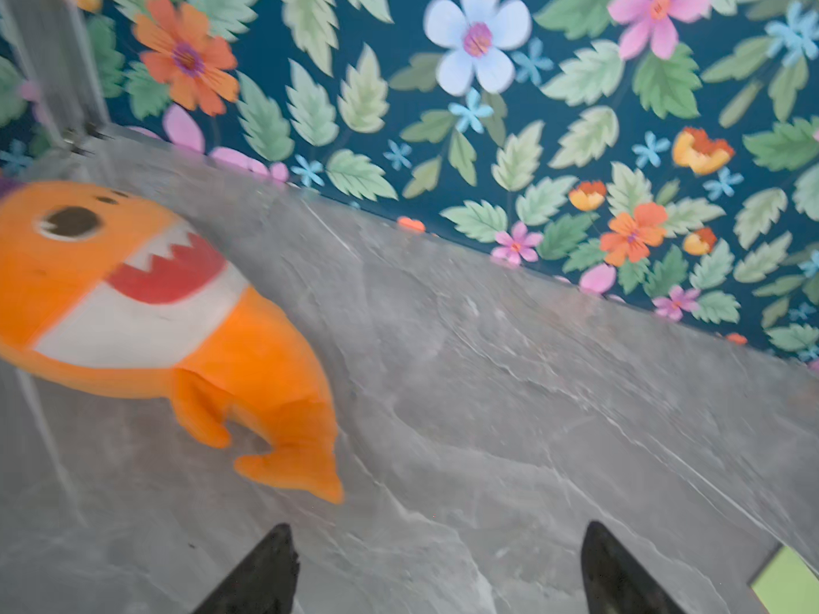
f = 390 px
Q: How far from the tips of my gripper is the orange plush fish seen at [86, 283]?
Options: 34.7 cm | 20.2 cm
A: 20.2 cm
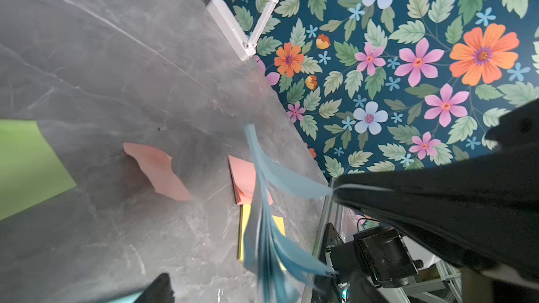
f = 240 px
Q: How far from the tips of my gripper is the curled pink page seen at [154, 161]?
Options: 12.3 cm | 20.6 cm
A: 20.6 cm
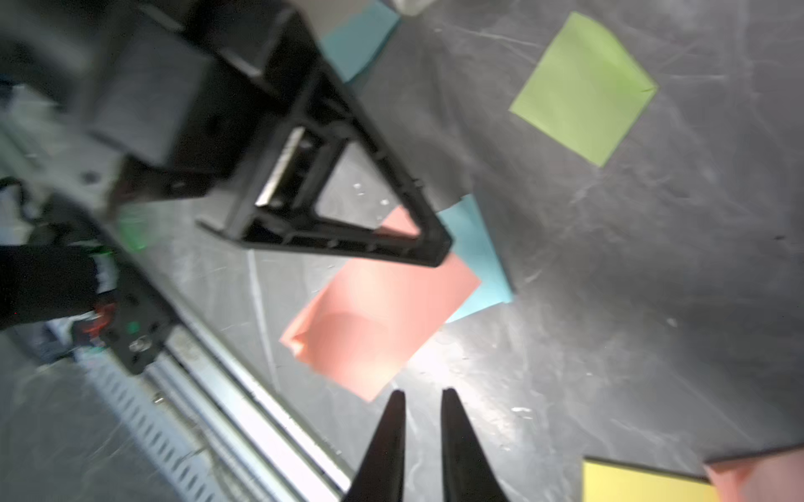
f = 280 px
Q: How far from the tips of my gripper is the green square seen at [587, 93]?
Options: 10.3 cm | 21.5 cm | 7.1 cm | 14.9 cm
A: 21.5 cm
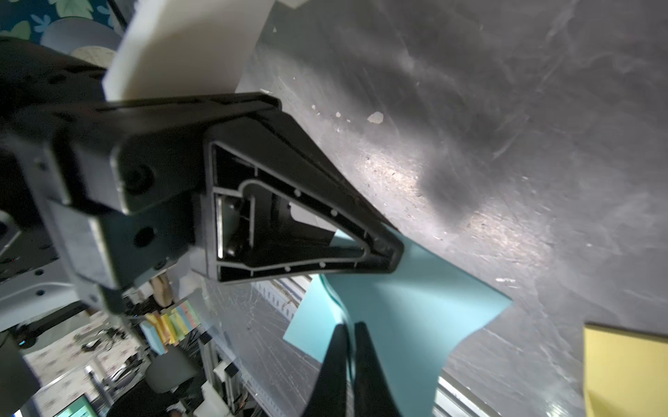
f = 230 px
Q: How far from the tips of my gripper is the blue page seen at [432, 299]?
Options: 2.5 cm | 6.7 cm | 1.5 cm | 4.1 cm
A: 4.1 cm
